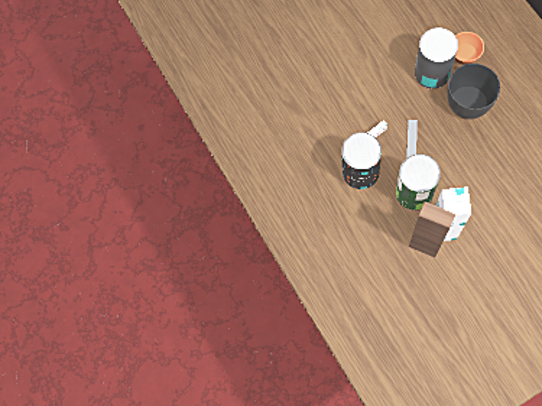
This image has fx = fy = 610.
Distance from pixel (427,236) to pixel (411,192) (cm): 9.2
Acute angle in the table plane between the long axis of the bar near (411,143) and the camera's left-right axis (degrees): 84
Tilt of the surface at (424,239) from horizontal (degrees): 90
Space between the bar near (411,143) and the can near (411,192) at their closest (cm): 2.4
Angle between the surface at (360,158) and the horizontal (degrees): 2
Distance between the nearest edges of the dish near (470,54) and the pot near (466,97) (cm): 3.0
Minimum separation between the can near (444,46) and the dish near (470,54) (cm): 1.2
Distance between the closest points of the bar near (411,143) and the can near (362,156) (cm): 5.7
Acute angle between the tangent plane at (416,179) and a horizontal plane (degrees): 2
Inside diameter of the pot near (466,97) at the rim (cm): 9.8
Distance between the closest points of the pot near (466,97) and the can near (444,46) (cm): 1.1
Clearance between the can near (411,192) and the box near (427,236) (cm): 4.9
